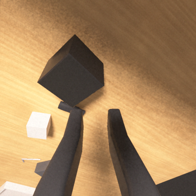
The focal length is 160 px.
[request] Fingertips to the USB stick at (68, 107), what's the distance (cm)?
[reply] I'd put it at 15 centimeters.
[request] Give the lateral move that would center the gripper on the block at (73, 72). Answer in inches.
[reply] About 1 inch to the left, I think.
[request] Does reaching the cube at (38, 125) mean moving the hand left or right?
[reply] Left for the cube at (38, 125).
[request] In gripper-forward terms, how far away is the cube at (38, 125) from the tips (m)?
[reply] Approximately 0.09 meters.
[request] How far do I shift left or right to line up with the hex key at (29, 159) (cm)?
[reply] My estimate is 17 centimeters to the left.
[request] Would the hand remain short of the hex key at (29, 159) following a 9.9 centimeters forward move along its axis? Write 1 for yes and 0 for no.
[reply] 1
